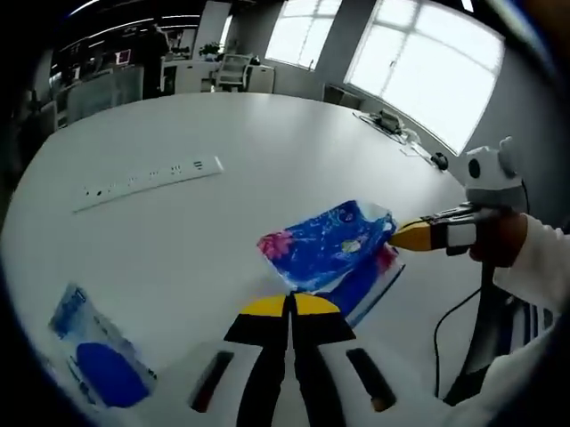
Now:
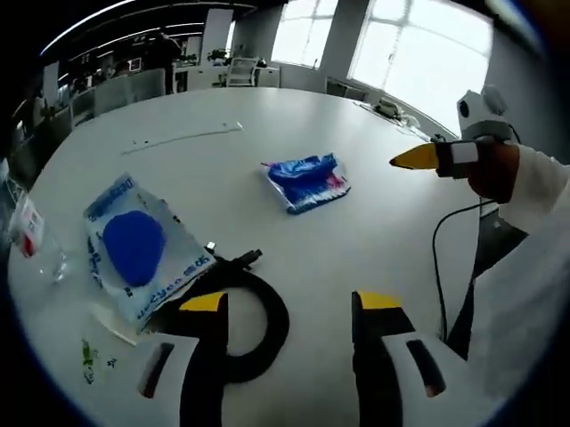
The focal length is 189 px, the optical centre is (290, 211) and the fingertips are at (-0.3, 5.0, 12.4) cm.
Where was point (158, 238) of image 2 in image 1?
[140, 389]
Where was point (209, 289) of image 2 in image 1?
out of view
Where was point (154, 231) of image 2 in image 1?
[133, 379]
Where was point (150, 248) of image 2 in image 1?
[134, 399]
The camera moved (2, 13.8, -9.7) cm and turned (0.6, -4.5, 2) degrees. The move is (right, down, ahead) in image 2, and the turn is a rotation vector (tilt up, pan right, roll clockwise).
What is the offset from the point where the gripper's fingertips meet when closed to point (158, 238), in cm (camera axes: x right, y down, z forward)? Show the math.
Match in image 1: (140, 389)
Lens distortion: too large to triangulate
Estimated depth ≈ 16.8 cm
Right of the camera ≈ -14.5 cm
Down from the camera ≈ 3.0 cm
From the fingertips = (right, down, depth) − fingertips = (-14.5, 3.0, 16.8) − (-0.3, 5.0, 12.4) = (-14.2, -2.0, 4.4) cm
Is that point where the fingertips would close? no
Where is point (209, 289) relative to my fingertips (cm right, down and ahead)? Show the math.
Match in image 1: out of view, so can't triangulate
Estimated depth ≈ 15.2 cm
Right of the camera ≈ -7.5 cm
Down from the camera ≈ 7.2 cm
From the fingertips = (right, down, depth) − fingertips = (-7.5, 7.2, 15.2) − (-0.3, 5.0, 12.4) = (-7.2, 2.2, 2.8) cm
Is that point where the fingertips would close? no
